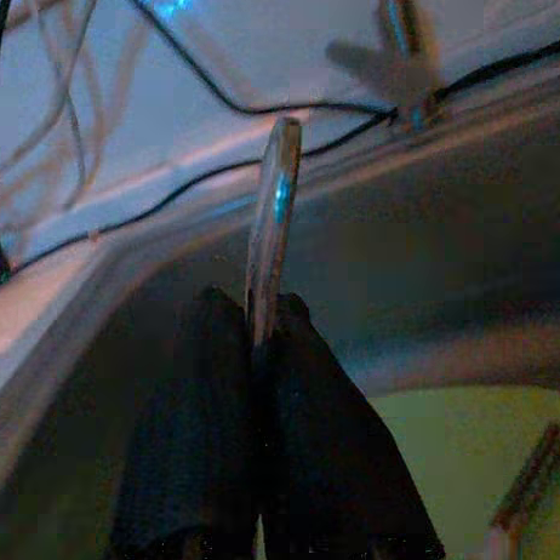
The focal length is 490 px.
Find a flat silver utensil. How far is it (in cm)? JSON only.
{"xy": [273, 196], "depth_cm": 7.4}
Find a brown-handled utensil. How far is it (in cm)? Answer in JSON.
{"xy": [530, 479], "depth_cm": 23.9}
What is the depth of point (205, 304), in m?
0.08
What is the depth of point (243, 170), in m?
0.42
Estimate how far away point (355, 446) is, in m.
0.06
